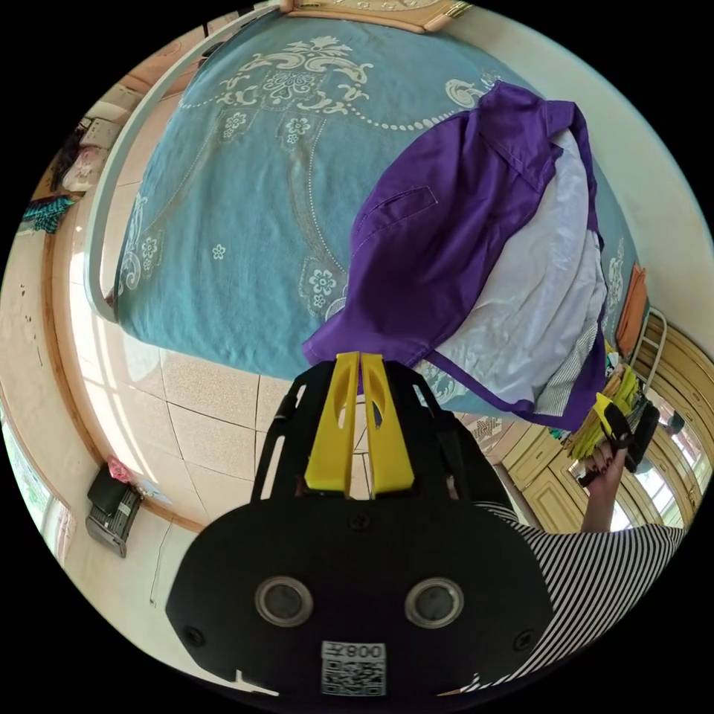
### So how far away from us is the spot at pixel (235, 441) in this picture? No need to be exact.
approx. 45 inches

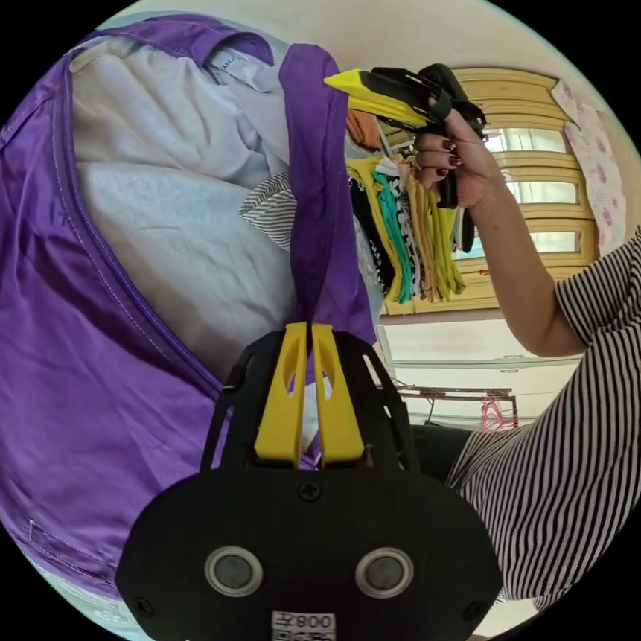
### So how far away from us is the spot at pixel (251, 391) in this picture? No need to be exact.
approx. 3 inches

